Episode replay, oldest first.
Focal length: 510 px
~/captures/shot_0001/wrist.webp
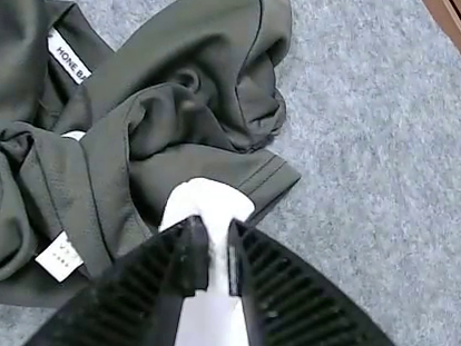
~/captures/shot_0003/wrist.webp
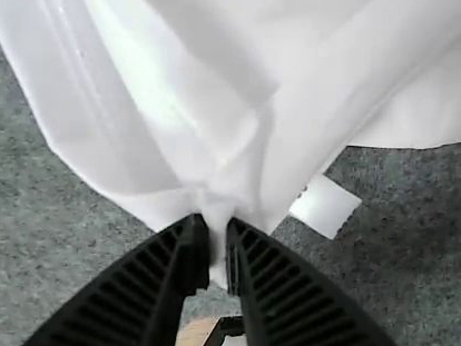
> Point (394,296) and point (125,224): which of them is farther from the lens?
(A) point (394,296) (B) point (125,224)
(A)
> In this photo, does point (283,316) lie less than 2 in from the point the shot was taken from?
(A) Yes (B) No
(B)
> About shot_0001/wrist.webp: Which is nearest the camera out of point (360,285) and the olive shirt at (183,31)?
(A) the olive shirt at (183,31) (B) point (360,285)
(A)
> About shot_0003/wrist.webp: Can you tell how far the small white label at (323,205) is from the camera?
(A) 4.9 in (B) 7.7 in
(B)
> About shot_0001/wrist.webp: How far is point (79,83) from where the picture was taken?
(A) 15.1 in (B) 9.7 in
(B)
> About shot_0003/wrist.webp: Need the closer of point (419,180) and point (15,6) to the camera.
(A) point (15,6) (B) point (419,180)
(A)
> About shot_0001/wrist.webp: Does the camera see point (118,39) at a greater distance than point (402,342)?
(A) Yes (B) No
(B)
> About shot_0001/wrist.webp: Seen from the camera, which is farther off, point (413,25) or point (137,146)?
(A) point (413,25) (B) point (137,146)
(A)
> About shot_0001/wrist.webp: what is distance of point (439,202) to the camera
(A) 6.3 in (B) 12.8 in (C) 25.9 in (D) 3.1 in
(B)
